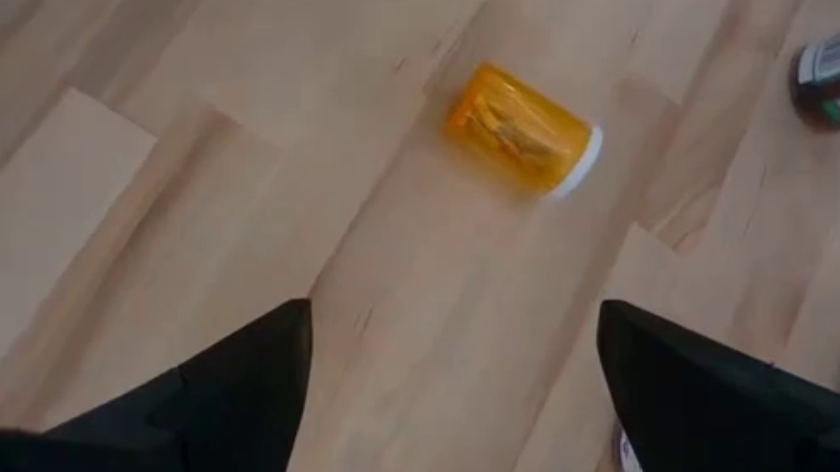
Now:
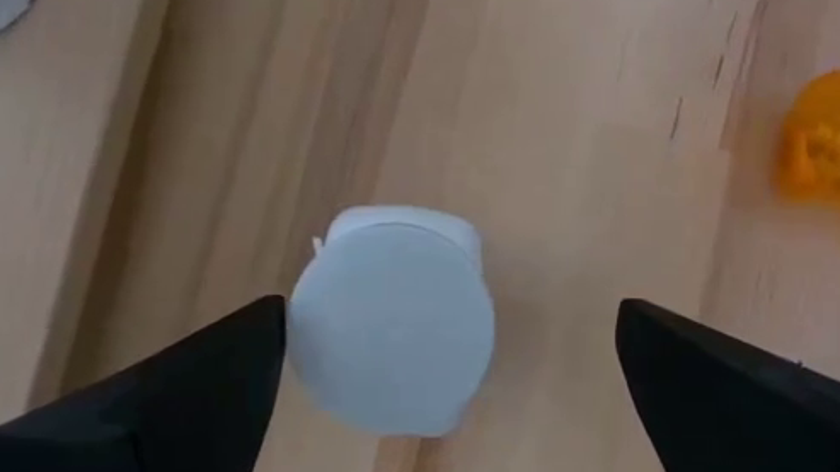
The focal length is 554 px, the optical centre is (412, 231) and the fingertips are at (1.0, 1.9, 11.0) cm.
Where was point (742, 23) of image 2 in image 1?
[458, 25]
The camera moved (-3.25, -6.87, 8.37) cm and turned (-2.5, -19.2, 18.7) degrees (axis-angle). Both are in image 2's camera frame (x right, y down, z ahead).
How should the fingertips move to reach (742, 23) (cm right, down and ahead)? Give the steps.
In image 1: (458, 25)
Lens distortion: small
With the camera's turn undone = (458, 25) rotated by (2.5, 19.2, -18.7) degrees = (575, -54)
Parallax in x = 575 − 742 = -167 px
Pixels from centre = 575 − 412 = 163 px
Depth = (focal length × move right − pixels from centre × move ahead) ÷ parallax = (554 × (-3.25) − 163 × 8.37) ÷ (-167) = (-1800.5 − 1364.31) ÷ (-167) = -3164.81 ÷ (-167) = 19.0 cm
Right of the camera ≈ 11.5 cm
Down from the camera ≈ -7.2 cm
From the fingertips = (right, down, depth) − fingertips = (11.5, -7.2, 19.0) − (1.0, 1.9, 11.0) = (10.5, -9.1, 8.0) cm
Would the fingertips close on that exact spot? no
